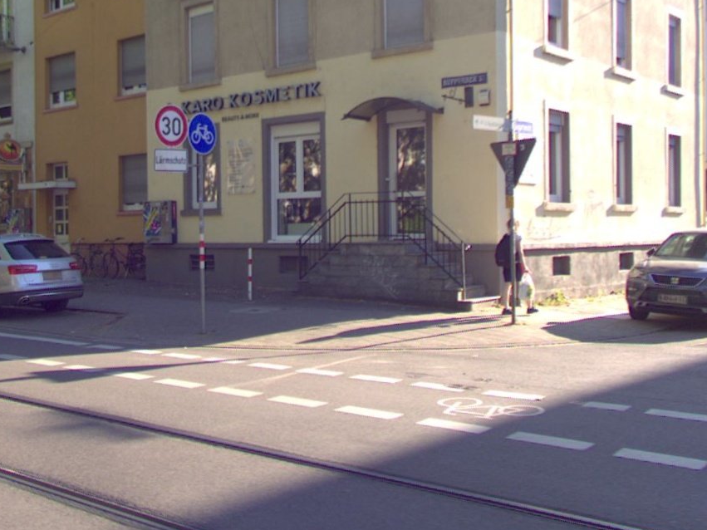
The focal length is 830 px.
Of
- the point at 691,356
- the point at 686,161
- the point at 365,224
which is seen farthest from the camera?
the point at 686,161

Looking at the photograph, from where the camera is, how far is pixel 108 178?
22.1 m

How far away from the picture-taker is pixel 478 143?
51.1 ft

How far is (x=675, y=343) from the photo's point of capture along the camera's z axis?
11.8 meters

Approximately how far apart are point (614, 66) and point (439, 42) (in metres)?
5.34

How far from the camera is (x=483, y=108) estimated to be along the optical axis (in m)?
15.5

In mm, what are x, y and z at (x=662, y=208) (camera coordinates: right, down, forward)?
(7449, -1390, 21856)

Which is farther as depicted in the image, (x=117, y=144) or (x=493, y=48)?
(x=117, y=144)

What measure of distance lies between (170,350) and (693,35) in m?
18.7

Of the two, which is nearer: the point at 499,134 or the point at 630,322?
the point at 630,322

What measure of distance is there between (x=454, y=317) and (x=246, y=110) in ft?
24.6

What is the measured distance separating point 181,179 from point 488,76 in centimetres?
783

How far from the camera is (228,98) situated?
1868 centimetres

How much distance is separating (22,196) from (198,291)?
10.1m

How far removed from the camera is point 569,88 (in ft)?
58.0

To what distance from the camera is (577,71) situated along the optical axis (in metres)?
18.0

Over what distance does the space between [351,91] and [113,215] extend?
335 inches

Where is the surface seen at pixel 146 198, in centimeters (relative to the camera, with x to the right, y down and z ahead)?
(-550, -173, 2152)

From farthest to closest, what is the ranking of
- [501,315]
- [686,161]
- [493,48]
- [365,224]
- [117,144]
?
[686,161] → [117,144] → [365,224] → [493,48] → [501,315]

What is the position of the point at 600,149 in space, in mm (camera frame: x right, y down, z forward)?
(5227, -2440, 18910)

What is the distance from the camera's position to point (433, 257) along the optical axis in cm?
1546

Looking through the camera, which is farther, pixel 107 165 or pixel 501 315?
pixel 107 165

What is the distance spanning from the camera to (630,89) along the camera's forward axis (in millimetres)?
20168
